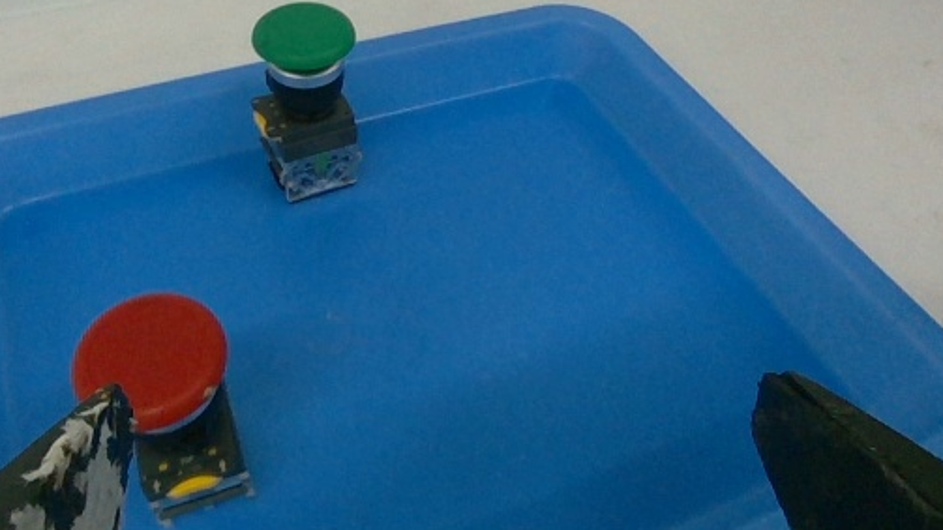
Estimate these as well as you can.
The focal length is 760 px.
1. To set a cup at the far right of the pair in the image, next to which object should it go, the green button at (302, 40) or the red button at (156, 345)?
the green button
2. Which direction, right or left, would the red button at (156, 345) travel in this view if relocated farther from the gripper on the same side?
left
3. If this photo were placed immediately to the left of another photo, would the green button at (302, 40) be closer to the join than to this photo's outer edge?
no
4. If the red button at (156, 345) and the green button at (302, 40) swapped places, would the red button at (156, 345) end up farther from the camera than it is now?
yes
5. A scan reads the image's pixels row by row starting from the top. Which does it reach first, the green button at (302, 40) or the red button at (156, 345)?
the green button
